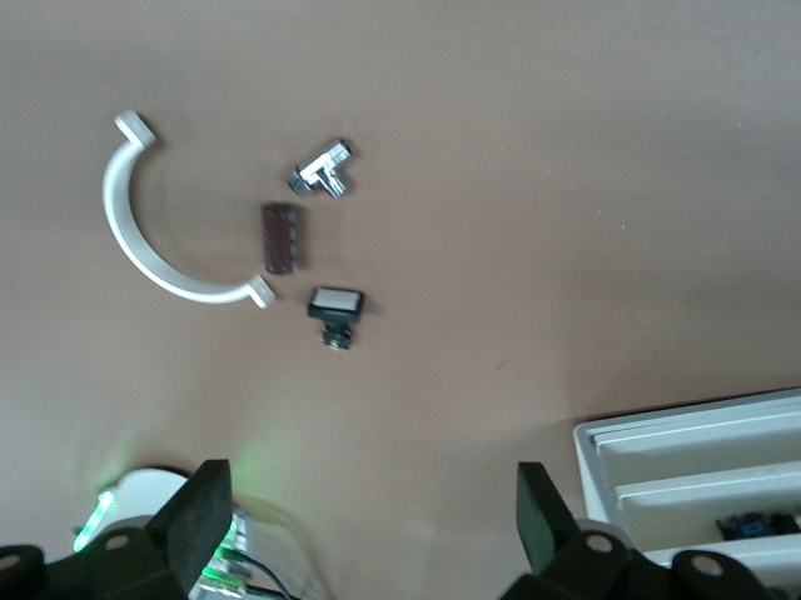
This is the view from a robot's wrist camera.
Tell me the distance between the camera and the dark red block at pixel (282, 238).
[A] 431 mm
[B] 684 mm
[A]
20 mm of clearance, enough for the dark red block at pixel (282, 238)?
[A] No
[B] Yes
[A]
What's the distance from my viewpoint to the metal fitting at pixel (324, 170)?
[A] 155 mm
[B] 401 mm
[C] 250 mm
[B]
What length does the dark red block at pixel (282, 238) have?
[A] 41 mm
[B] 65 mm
[B]
